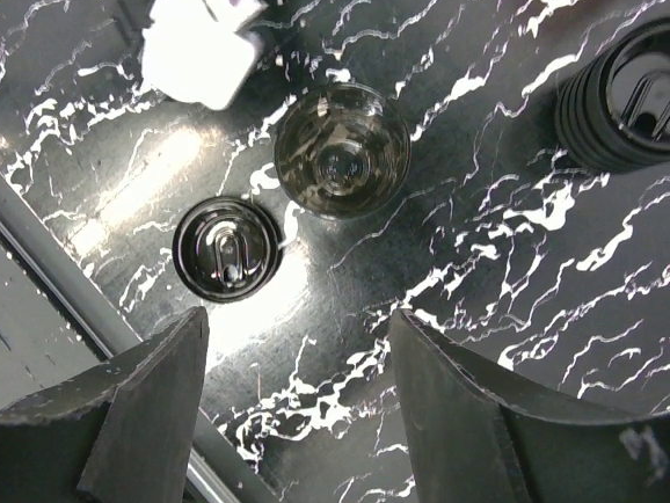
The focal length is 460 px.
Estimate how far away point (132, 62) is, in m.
0.39
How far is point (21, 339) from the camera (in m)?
0.42
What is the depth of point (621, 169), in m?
0.33
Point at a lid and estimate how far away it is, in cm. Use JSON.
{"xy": [225, 242], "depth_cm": 39.3}
